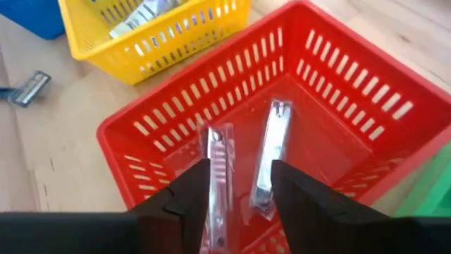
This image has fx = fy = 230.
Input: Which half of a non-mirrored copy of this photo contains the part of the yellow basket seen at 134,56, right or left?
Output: left
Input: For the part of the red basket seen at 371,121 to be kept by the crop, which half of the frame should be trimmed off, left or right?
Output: left
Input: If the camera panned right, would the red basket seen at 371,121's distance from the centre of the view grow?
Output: no
